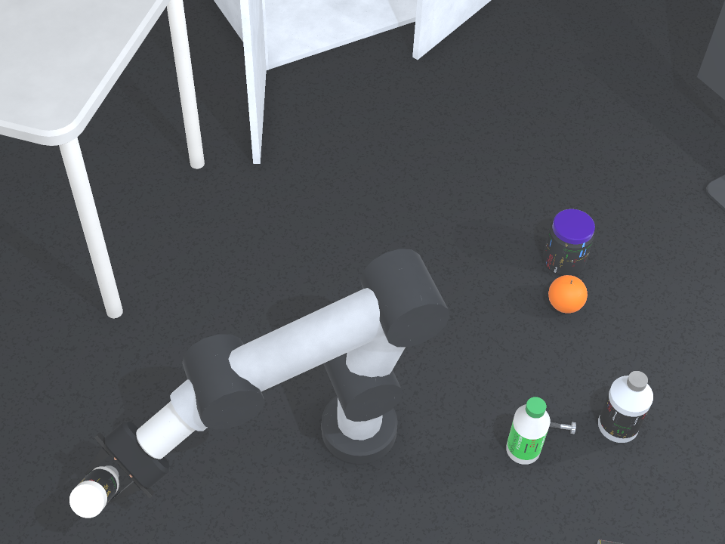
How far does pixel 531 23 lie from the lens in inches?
93.24

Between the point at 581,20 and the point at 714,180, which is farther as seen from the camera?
the point at 581,20

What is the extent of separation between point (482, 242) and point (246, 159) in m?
0.502

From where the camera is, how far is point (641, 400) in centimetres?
163.1

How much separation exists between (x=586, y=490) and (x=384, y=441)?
32.8cm

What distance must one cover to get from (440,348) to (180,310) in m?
0.463

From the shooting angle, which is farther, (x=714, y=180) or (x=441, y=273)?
(x=714, y=180)

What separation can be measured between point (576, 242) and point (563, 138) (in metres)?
0.371

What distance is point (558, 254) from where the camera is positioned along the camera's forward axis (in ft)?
6.171

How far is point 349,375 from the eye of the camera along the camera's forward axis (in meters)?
1.536

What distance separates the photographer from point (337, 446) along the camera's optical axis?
1.657 m

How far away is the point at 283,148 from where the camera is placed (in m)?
2.106

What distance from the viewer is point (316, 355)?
4.778ft

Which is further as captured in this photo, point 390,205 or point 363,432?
point 390,205

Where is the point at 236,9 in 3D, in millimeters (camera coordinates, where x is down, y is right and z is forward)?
(-566, -271, 2258)

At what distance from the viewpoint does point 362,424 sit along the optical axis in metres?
1.624

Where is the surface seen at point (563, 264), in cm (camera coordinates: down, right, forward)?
(-1.4, 36.3, 189.4)
